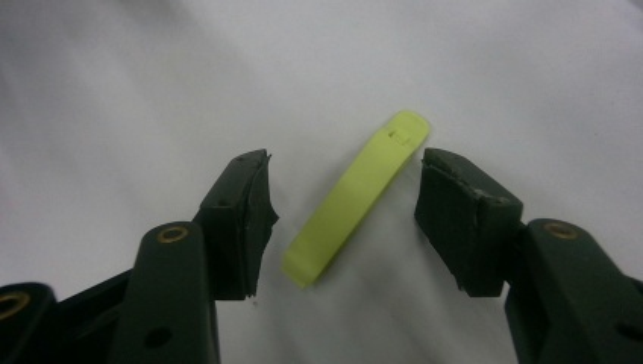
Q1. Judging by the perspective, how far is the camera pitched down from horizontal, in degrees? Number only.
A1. 75

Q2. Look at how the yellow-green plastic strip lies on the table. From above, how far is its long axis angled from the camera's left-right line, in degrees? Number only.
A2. 52

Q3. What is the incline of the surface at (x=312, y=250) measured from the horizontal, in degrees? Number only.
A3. 4

